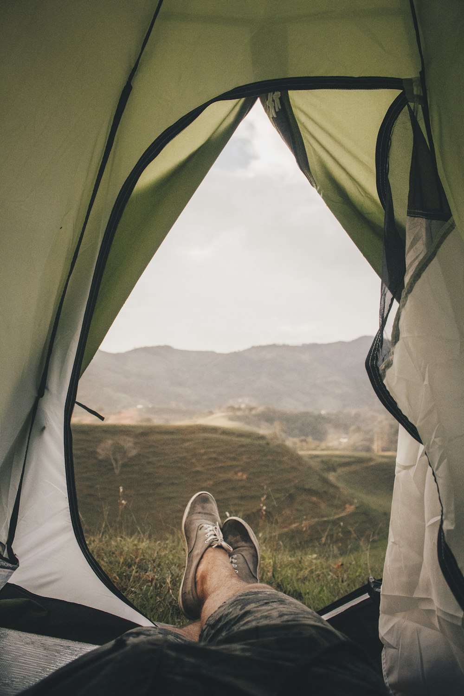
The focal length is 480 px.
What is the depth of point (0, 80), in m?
0.699
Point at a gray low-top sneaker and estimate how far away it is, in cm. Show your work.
Location: (197, 546)
Opposite edges: (187, 617), (205, 491)
Apparent span = sqrt((205 - 187)^2 + (617 - 491)^2) = 127 px
True span ≈ 26.7 cm
Depth = focal length * true span / apparent span = 480 * 26.7 / 127 = 100.9 cm
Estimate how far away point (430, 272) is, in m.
0.688
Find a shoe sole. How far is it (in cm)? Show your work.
Location: (187, 549)
Opposite edges: (182, 612), (196, 493)
Apparent span = sqrt((196 - 182)^2 + (612 - 493)^2) = 120 px
True span ≈ 26.2 cm
Depth = focal length * true span / apparent span = 480 * 26.2 / 120 = 104.8 cm
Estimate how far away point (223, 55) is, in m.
0.773
